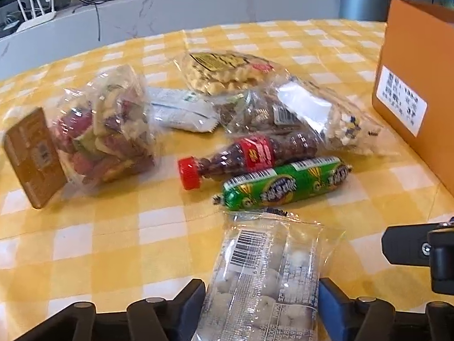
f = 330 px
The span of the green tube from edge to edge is 2 cm.
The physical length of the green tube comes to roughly 9 cm.
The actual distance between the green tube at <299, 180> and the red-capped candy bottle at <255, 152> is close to 3 cm.
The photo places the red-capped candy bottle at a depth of 21 cm.
